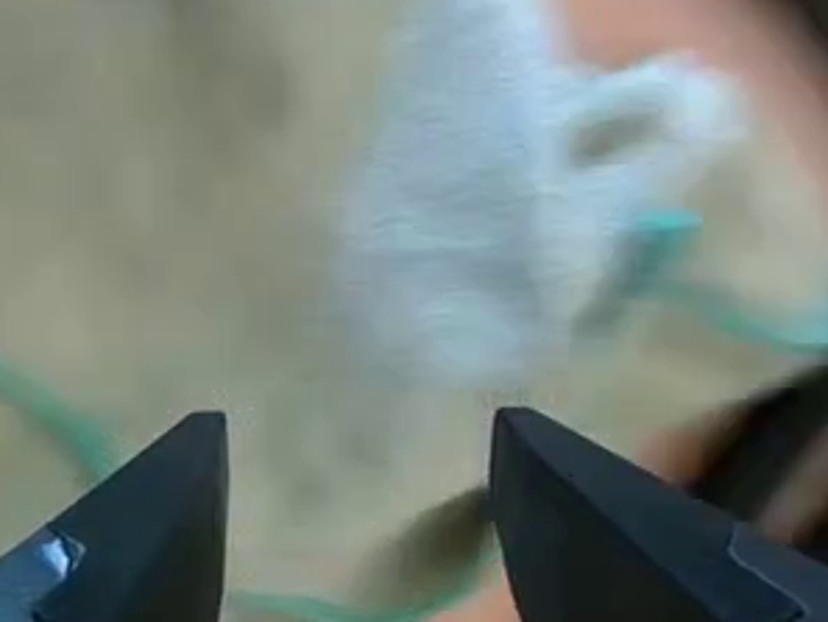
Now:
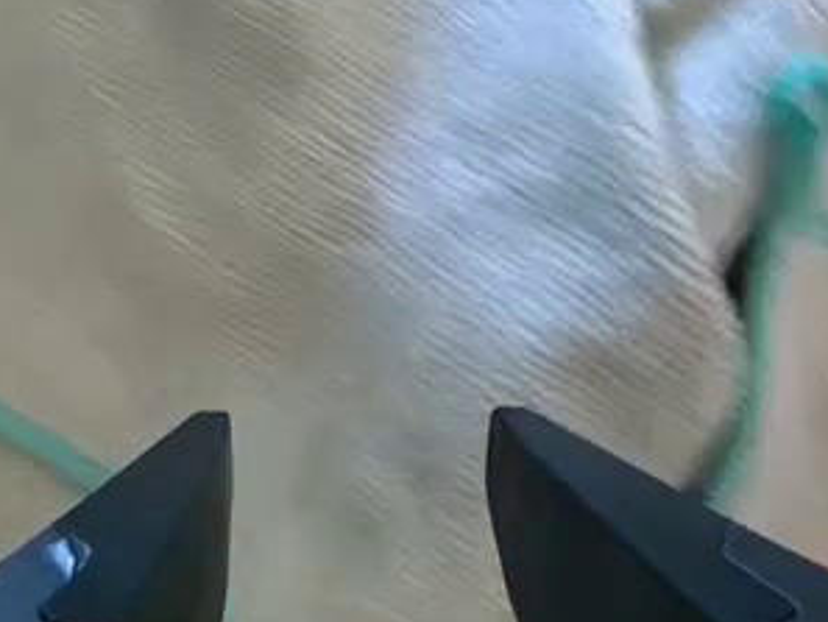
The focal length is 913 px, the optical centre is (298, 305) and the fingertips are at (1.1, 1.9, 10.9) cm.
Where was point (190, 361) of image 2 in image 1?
[167, 337]
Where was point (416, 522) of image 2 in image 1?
[348, 484]
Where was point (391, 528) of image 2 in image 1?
[327, 487]
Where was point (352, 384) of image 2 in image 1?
[307, 374]
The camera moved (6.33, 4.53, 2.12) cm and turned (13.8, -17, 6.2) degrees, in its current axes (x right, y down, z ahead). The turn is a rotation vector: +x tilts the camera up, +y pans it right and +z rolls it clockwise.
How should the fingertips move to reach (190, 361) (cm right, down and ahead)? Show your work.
Match in image 1: (167, 337)
Lens distortion: small
Without the rotation = (167, 337) rotated by (-13.8, 17, -6.2) degrees = (458, 565)
Disparity in x = 458 - 190 = 268 px
Pixels from centre = 458 - 298 = 160 px
Depth = (focal length · move right - pixels from centre · move ahead) / disparity = (913 · 6.33 - 160 · 2.12) / 268 = (5779.29 - 339.2) / 268 = 5440.09 / 268 = 20.3 cm
Right of the camera = (x - centre x) · depth / focal length = (190 - 298) · 20.3 / 913 = -2.4 cm
Down from the camera = (y - centre y) · depth / focal length = (361 - 305) · 20.3 / 913 = 1.2 cm
From the fingertips = (right, down, depth) - fingertips = (-2.4, 1.2, 20.3) - (1.1, 1.9, 10.9) = (-3.5, -0.7, 9.4) cm
Between the fingers? no
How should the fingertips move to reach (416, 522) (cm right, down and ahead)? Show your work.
Match in image 1: (348, 484)
Lens distortion: small
Without the rotation = (348, 484) rotated by (-13.8, 17, -6.2) degrees = (687, 728)
Disparity in x = 687 - 416 = 271 px
Pixels from centre = 687 - 298 = 389 px
Depth = (focal length · move right - pixels from centre · move ahead) / disparity = (913 · 6.33 - 389 · 2.12) / 271 = (5779.29 - 824.68) / 271 = 4954.61 / 271 = 18.3 cm
Right of the camera = (x - centre x) · depth / focal length = (416 - 298) · 18.3 / 913 = 2.4 cm
Down from the camera = (y - centre y) · depth / focal length = (522 - 305) · 18.3 / 913 = 4.3 cm
From the fingertips = (right, down, depth) - fingertips = (2.4, 4.3, 18.3) - (1.1, 1.9, 10.9) = (1.3, 2.4, 7.4) cm
Between the fingers? no
